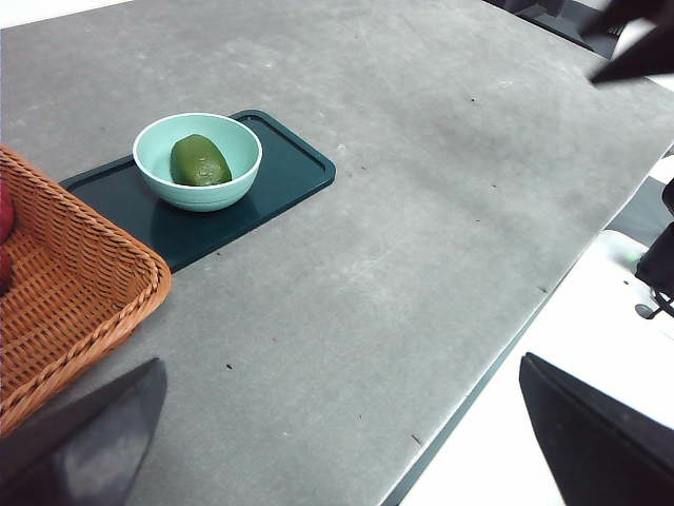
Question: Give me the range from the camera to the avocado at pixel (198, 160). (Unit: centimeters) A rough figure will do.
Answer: 49 centimeters

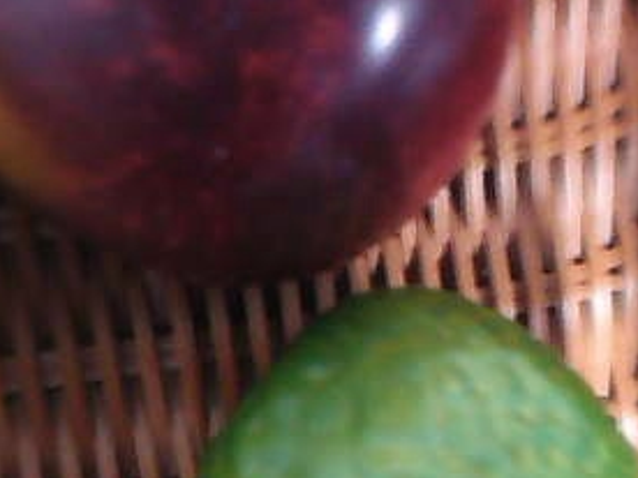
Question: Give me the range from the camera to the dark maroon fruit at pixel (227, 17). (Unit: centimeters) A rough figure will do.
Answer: 10 centimeters

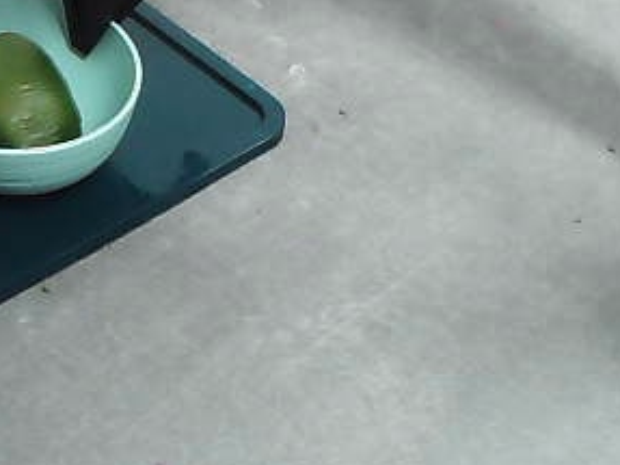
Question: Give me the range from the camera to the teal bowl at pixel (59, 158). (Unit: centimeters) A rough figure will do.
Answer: 47 centimeters

